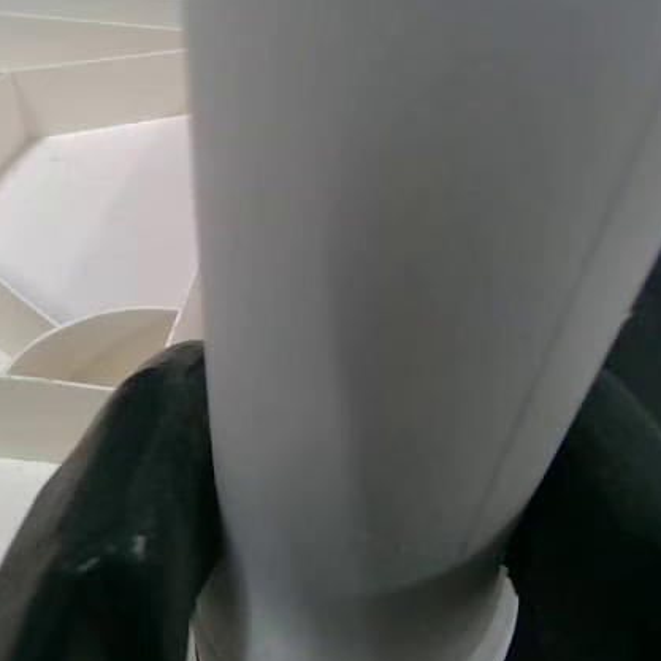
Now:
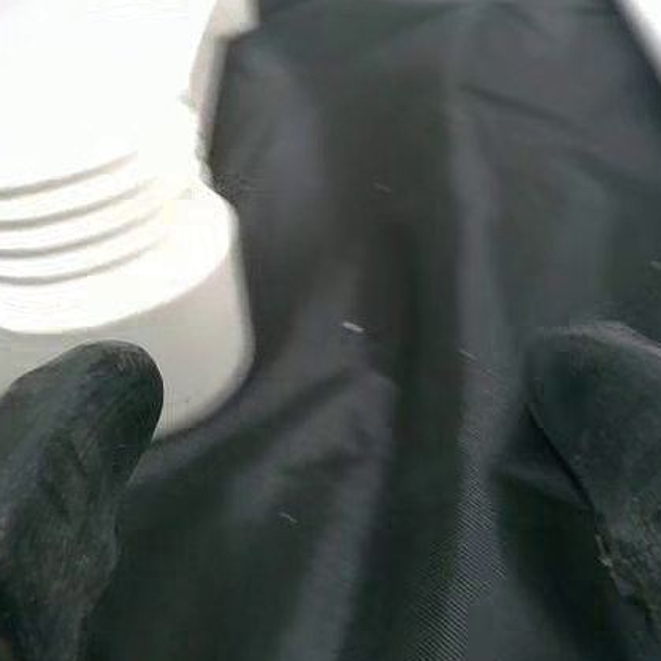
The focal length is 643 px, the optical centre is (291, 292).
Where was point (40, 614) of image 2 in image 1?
on the gripper
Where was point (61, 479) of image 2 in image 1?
on the gripper
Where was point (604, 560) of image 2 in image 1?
on the gripper
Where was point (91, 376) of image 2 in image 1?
on the gripper
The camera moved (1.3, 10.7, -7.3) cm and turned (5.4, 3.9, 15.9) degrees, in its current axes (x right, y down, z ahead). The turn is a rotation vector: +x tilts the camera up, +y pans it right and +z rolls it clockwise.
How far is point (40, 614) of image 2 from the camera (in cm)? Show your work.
Match in image 1: it moves with the camera, so can't triangulate
Estimated depth ≈ 6.2 cm
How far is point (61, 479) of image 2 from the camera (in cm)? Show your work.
Match in image 1: it moves with the camera, so can't triangulate
Estimated depth ≈ 6.7 cm
